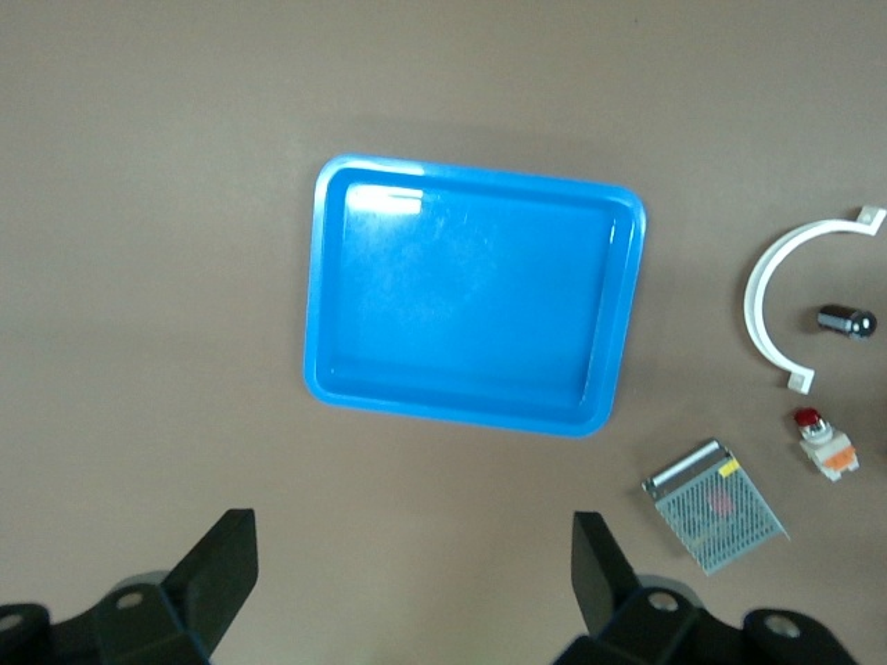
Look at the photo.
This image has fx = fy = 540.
What would you say the width of the blue tray is in centimeters?
Answer:
33.4
Estimate the distance between the camera and the capacitor @ (851, 322). In centimeters, please.
Answer:
52.6
Can you tell how far the blue tray is from the camera in centimeters?
Answer:
58.3
